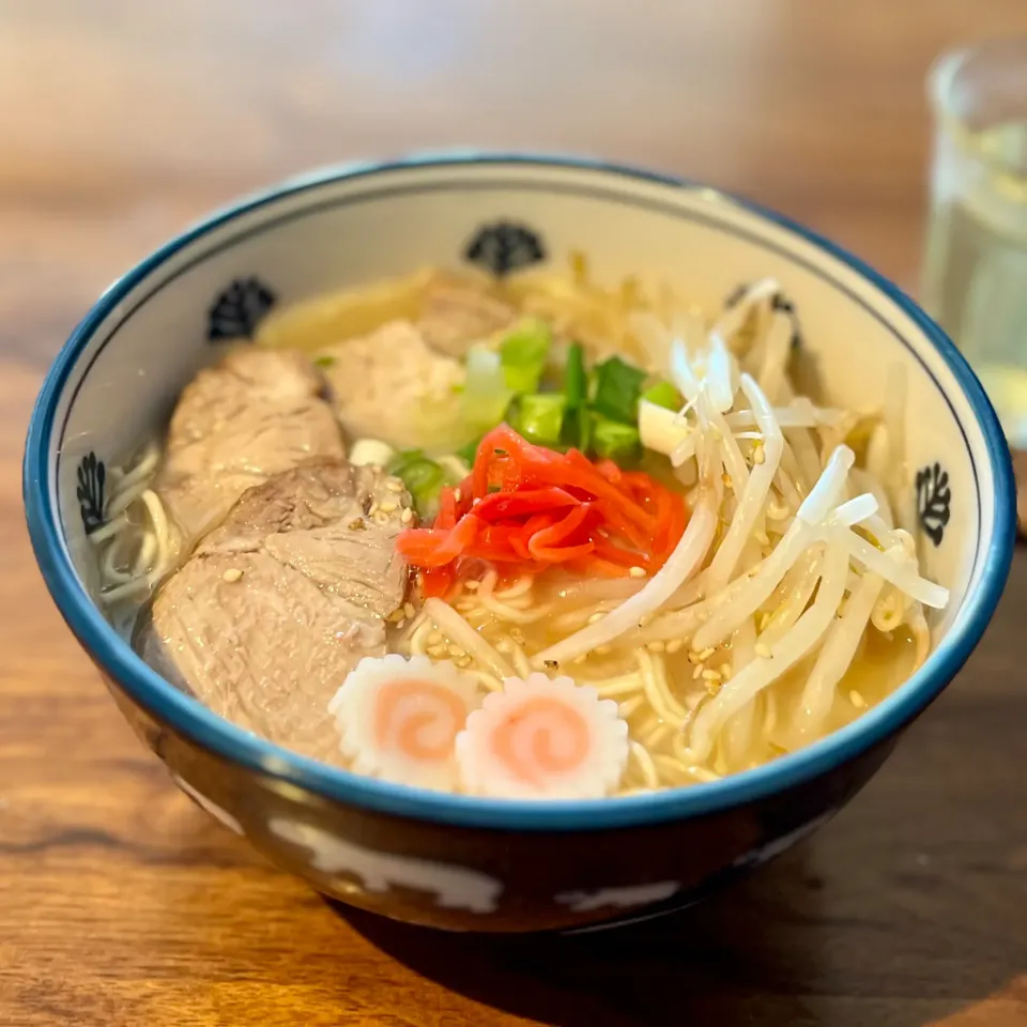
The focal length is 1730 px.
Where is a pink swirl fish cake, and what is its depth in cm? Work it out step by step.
Position in the image: (543, 742)
Opposite edges: (456, 747), (627, 738)
Size in the image = √((627 − 456)² + (747 − 738)²) = 171 px
True size ≈ 3.1 cm
Distance = focal length × true size ÷ size in the image = 1730 × 3.1 ÷ 171 = 31.4 cm
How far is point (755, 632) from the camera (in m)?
0.345
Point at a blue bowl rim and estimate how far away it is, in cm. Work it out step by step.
Position in the image: (502, 809)
Opposite edges: (30, 532), (996, 599)
Size in the image = √((996 − 30)² + (599 − 532)²) = 968 px
True size ≈ 15.9 cm
Distance = focal length × true size ÷ size in the image = 1730 × 15.9 ÷ 968 = 28.4 cm
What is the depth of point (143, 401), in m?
0.380
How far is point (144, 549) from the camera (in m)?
0.363
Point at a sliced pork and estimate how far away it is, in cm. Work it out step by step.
Position in the image: (285, 601)
Opposite edges: (212, 708), (377, 471)
Size in the image = √((377 − 212)² + (708 − 471)²) = 289 px
True size ≈ 5.8 cm
Distance = focal length × true size ÷ size in the image = 1730 × 5.8 ÷ 289 = 34.7 cm
